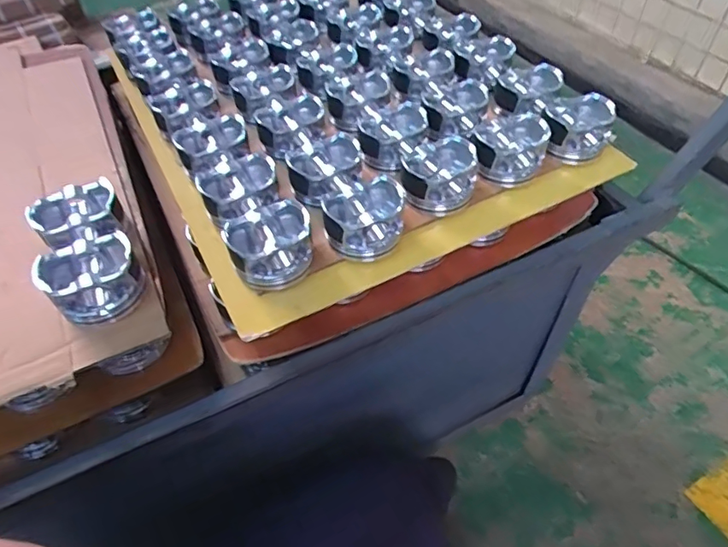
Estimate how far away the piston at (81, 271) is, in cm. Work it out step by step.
Endpoints: (32, 282), (131, 243)
Real span: about 10.2 cm
Span in pixels = sqrt((131 - 32)^2 + (282 - 243)^2) = 106 px
Focal length: about 520 px
Depth = focal length * real span / span in pixels = 520 * 10.2 / 106 = 50.0 cm
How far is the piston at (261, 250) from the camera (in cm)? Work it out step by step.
Endpoints: (230, 259), (310, 225)
Real span: about 8.8 cm
Span in pixels = sqrt((310 - 230)^2 + (259 - 225)^2) = 87 px
Depth = focal length * real span / span in pixels = 520 * 8.8 / 87 = 52.6 cm
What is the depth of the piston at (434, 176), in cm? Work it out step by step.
Endpoints: (439, 139), (439, 216)
Real span: about 8.7 cm
Span in pixels = 216 - 139 = 77 px
Depth = focal length * real span / span in pixels = 520 * 8.7 / 77 = 58.8 cm
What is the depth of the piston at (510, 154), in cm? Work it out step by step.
Endpoints: (470, 138), (549, 138)
Real span: about 9.4 cm
Span in pixels = 549 - 470 = 79 px
Depth = focal length * real span / span in pixels = 520 * 9.4 / 79 = 61.9 cm
